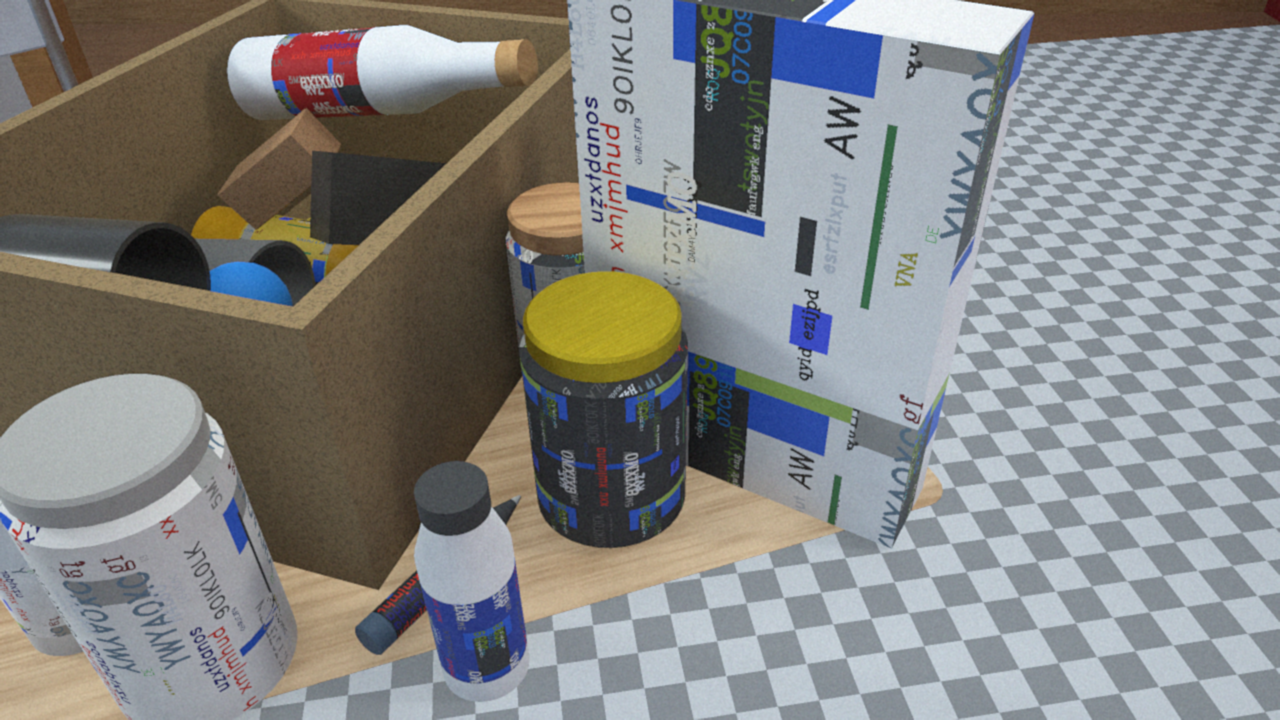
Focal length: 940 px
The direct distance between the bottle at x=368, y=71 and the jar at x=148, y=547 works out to 15.5 inches.
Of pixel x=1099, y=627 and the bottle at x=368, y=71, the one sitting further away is the bottle at x=368, y=71.
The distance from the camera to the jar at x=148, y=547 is 14.2 inches.
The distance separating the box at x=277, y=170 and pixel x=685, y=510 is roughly 14.6 inches.
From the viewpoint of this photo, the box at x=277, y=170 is 25.8 inches away.
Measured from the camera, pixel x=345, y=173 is 23.7 inches away.
